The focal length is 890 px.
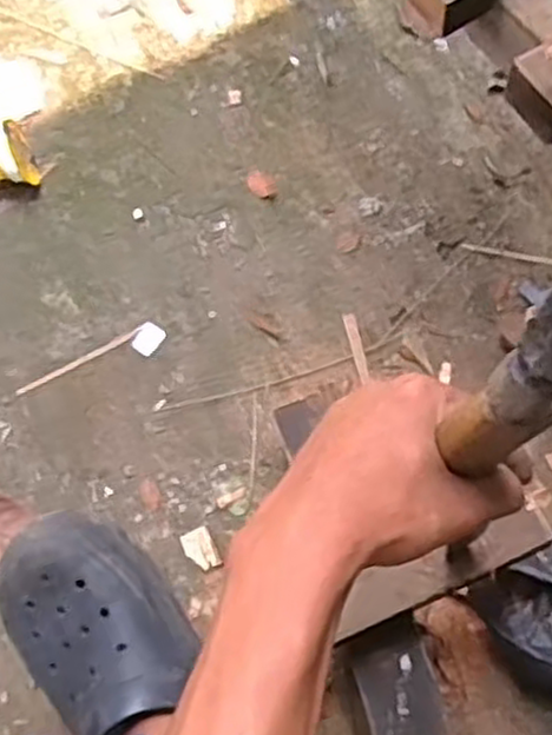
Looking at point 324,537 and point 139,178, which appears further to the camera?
point 139,178

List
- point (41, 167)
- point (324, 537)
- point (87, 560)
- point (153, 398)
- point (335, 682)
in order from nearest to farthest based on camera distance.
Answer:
point (324, 537) < point (87, 560) < point (335, 682) < point (153, 398) < point (41, 167)

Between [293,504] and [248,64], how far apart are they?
769mm

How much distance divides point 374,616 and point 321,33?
0.677m

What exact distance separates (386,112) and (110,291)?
0.363m

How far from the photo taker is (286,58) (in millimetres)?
1020

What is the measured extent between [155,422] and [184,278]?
0.158 m

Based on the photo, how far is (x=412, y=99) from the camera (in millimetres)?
993

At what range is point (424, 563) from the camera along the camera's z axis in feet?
2.172

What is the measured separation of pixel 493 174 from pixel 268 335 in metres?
0.303

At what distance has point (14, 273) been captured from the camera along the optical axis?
93.6 centimetres

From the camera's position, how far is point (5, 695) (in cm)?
79.0

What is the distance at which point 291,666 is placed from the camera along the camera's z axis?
31.3 cm

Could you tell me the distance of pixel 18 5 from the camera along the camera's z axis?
3.475 ft

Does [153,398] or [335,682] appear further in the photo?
[153,398]

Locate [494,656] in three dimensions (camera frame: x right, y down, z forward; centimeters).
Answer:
(19.7, 26.1, 78.6)

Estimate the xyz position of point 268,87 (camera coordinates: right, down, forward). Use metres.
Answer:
(-0.008, -0.314, 1.006)

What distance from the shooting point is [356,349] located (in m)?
0.892

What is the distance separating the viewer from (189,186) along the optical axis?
3.171 ft

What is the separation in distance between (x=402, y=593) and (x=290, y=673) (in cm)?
37.2

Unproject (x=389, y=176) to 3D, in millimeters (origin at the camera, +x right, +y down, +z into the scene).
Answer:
(123, -207, 962)

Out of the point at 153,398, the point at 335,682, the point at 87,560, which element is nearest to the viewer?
the point at 87,560
